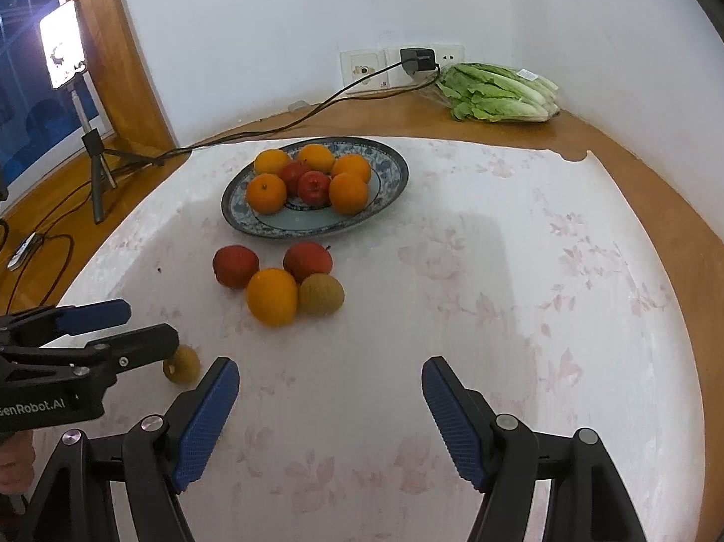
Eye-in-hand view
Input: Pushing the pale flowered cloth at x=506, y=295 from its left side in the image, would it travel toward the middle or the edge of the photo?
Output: the edge
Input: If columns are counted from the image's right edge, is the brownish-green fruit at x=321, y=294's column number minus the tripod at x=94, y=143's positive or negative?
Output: negative
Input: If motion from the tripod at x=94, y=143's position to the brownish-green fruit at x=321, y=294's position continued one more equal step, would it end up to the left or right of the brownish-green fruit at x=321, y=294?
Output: right
